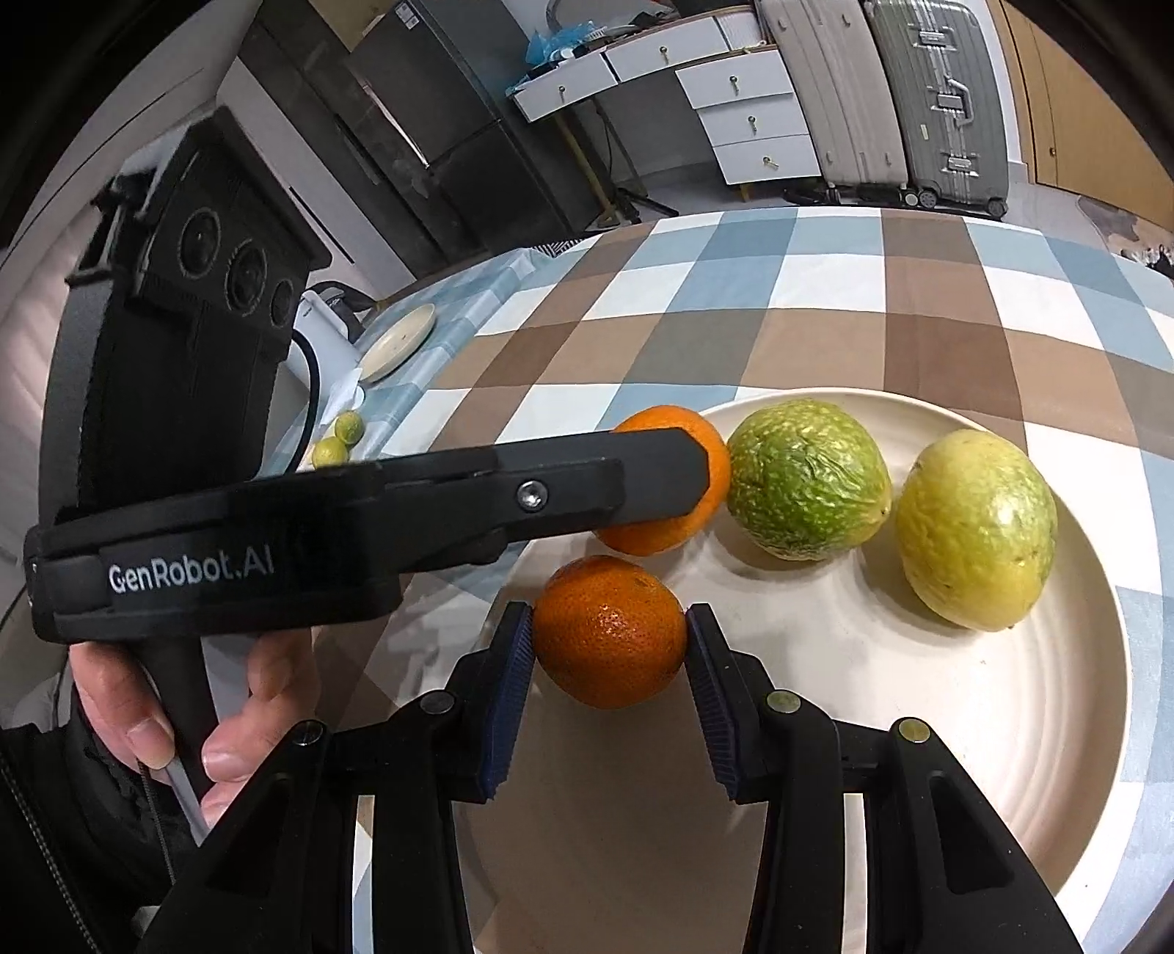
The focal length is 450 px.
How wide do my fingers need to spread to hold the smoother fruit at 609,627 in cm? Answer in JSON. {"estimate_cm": 4.0}
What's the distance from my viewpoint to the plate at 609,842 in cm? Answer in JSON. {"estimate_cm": 10.8}
